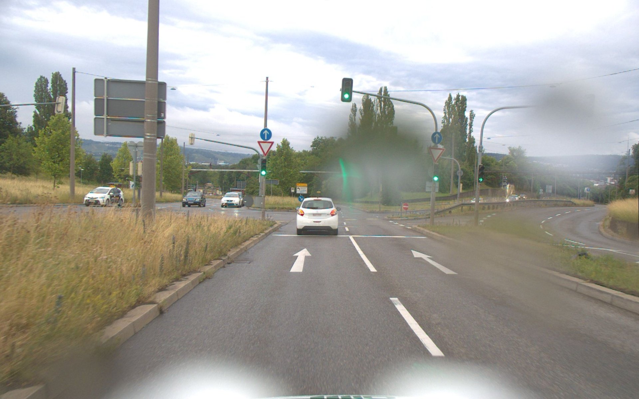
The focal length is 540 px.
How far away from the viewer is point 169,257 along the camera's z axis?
9.41 meters

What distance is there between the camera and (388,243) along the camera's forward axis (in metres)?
17.9

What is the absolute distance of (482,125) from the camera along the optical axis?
1030 inches

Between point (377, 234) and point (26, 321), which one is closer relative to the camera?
point (26, 321)

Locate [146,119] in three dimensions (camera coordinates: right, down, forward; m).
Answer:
(-4.98, -2.05, 15.03)

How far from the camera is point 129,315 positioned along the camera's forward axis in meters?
6.25

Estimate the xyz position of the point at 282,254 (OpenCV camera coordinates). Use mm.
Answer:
(-1119, 1485, 14312)

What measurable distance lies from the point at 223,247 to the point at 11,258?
5446mm

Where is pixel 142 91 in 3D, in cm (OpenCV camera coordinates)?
(-519, -286, 1536)

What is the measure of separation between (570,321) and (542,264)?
15.3 feet

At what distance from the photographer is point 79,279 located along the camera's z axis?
20.3ft

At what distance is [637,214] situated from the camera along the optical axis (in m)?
29.1

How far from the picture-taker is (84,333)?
14.7 ft

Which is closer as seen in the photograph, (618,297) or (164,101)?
(618,297)

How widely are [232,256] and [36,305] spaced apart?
7.72 metres

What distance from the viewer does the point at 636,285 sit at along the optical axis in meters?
8.47

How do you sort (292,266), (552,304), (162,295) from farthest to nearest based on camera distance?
(292,266)
(552,304)
(162,295)

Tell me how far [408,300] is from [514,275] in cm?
380

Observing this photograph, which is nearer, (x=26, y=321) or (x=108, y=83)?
(x=26, y=321)

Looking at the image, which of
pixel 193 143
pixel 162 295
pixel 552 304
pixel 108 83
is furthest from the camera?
pixel 193 143

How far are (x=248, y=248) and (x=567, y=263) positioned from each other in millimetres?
8348

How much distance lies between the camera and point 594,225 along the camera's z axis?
41.8 metres

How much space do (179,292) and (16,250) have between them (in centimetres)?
227
